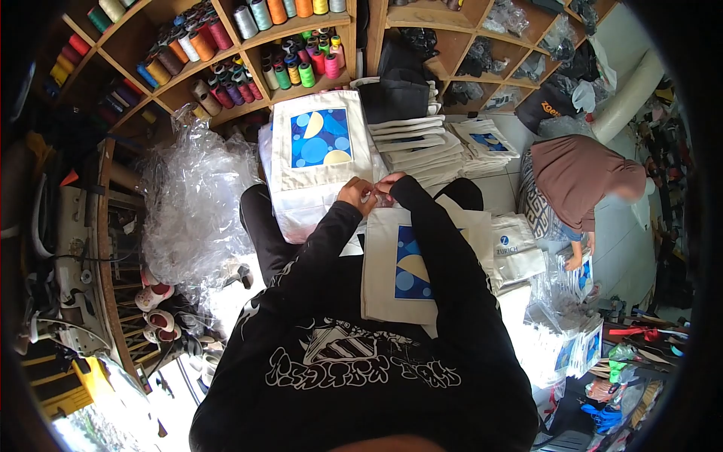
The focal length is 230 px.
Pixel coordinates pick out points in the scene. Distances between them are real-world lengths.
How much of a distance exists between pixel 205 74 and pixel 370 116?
708mm

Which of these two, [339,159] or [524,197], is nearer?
[339,159]

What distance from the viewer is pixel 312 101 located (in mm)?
556

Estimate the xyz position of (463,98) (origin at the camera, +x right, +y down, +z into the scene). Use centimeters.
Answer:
(67.2, -75.4, 107.3)

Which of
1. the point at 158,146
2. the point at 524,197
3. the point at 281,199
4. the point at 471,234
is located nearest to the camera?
the point at 471,234

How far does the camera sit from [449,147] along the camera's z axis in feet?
2.492

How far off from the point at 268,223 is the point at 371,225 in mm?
243

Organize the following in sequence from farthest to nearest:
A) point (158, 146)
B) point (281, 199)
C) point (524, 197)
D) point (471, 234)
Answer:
1. point (524, 197)
2. point (158, 146)
3. point (281, 199)
4. point (471, 234)

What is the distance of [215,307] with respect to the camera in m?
0.934

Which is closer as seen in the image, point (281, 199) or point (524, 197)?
point (281, 199)

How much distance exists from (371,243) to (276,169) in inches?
11.91

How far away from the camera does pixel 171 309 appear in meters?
0.819

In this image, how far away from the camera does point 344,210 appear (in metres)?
0.461

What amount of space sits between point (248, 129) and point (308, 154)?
26.83 inches

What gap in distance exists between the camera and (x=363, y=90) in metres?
0.731

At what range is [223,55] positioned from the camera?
455 millimetres

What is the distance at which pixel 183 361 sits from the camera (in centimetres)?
100.7

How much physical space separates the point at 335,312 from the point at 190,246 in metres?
0.630

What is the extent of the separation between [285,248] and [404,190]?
0.291m

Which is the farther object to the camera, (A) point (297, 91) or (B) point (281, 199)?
(A) point (297, 91)

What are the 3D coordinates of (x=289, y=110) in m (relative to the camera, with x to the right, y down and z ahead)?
(-0.164, -0.326, 0.569)

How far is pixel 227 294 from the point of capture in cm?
101.1

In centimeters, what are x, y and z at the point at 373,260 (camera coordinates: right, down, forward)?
(5.0, 6.5, 45.9)
